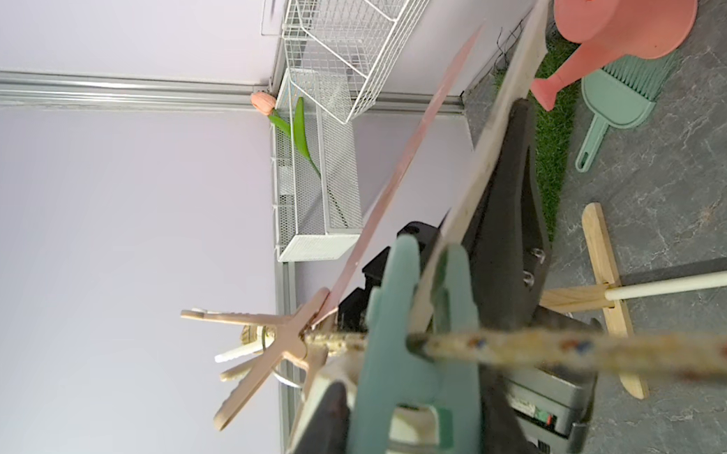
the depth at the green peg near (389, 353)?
9.2 cm
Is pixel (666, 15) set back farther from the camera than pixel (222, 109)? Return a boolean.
False
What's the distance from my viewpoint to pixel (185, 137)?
86.2 cm
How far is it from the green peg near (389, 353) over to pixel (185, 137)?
85.3 cm
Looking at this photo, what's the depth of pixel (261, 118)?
91.0 cm
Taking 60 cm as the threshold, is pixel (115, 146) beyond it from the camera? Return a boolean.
True
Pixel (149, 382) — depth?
75.5 cm
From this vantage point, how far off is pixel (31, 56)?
74.9 cm
